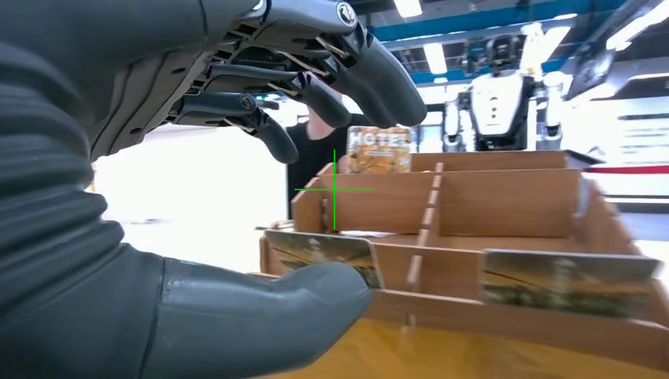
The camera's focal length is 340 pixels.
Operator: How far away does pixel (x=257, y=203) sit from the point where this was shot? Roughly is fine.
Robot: 71cm.
